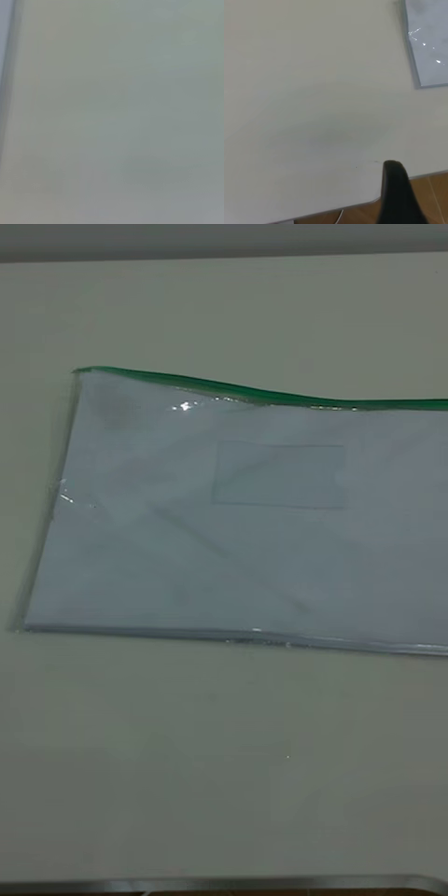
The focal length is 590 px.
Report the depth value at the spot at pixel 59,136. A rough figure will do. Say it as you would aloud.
Fifty centimetres.
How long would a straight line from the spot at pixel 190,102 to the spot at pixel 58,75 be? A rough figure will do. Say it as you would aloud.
Twelve centimetres.
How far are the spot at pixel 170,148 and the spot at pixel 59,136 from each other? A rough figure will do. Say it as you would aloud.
Nine centimetres.
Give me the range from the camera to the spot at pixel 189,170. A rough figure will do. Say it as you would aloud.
Forty-eight centimetres.
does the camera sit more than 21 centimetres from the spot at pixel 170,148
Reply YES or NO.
YES.
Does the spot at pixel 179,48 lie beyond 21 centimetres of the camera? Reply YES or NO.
YES.
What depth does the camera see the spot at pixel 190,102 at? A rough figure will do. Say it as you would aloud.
Fifty-one centimetres.
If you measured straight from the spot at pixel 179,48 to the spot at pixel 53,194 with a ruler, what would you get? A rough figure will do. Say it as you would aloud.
Seventeen centimetres.
